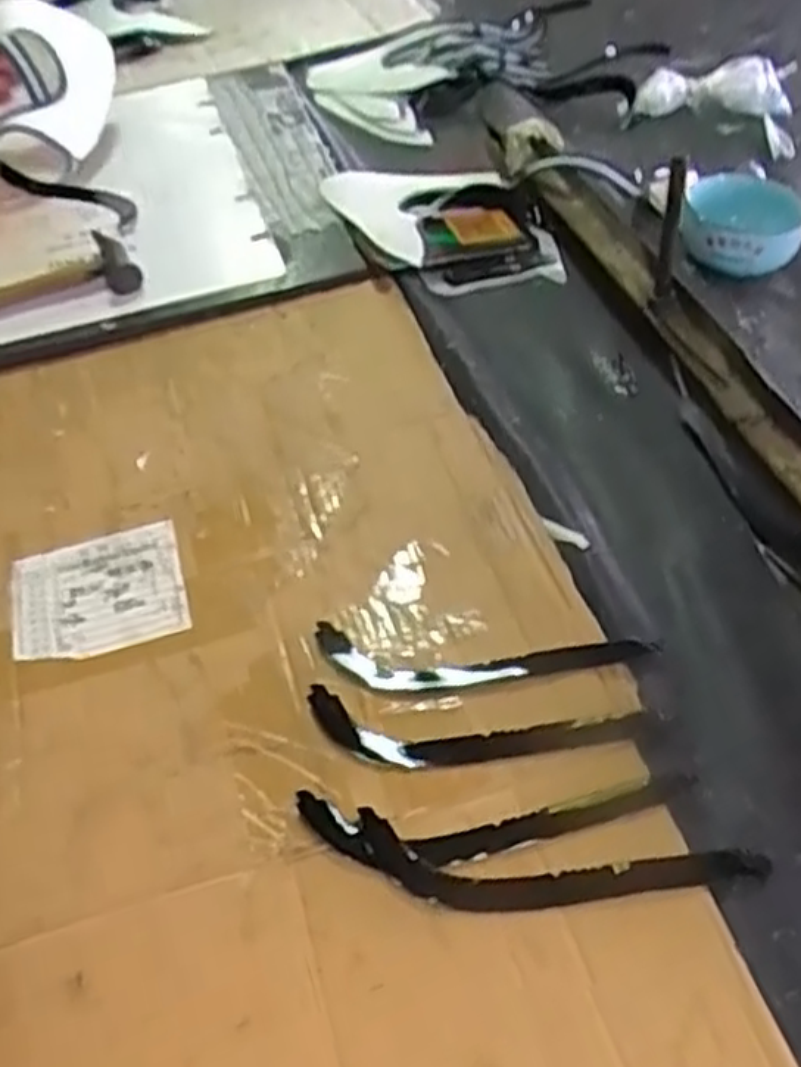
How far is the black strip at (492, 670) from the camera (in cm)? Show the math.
Edges: (315, 634), (653, 653)
Real size: about 20.7 cm
Size in the image = sqrt((653 - 315)^2 + (653 - 634)^2) = 339 px
Focal length: about 1010 px
Depth = focal length * real size / size in the image = 1010 * 20.7 / 339 = 61.7 cm
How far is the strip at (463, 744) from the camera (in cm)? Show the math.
Edges: (307, 700), (648, 728)
Real size: about 19.7 cm
Size in the image = sqrt((648 - 307)^2 + (728 - 700)^2) = 342 px
Depth = focal length * real size / size in the image = 1010 * 19.7 / 342 = 58.2 cm
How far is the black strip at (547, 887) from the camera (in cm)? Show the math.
Edges: (298, 816), (765, 879)
Real size: about 24.8 cm
Size in the image = sqrt((765 - 298)^2 + (879 - 816)^2) = 471 px
Depth = focal length * real size / size in the image = 1010 * 24.8 / 471 = 53.2 cm
